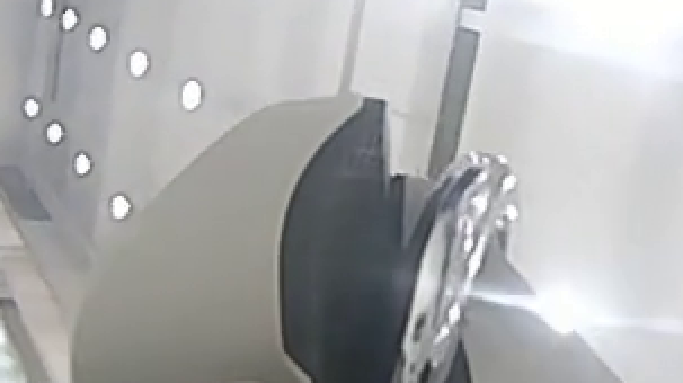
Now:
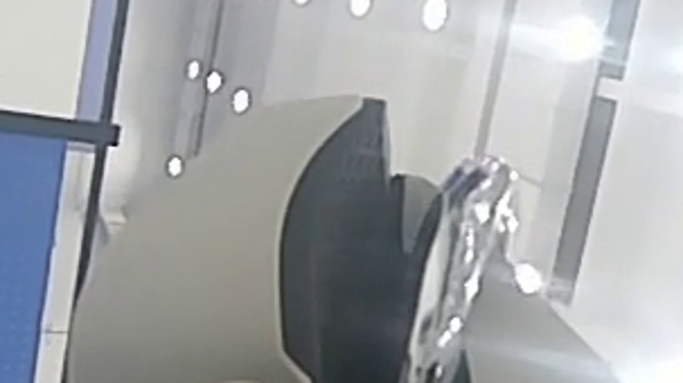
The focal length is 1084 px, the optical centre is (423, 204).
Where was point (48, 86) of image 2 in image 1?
out of view
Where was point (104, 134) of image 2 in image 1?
out of view
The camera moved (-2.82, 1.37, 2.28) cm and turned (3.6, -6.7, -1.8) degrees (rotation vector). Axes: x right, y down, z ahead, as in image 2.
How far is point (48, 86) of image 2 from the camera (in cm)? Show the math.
Same point in image 1: out of view, so can't triangulate
Depth by eye: about 289.6 cm
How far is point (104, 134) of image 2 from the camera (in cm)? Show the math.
Same point in image 1: out of view, so can't triangulate
Depth by eye: about 299.3 cm
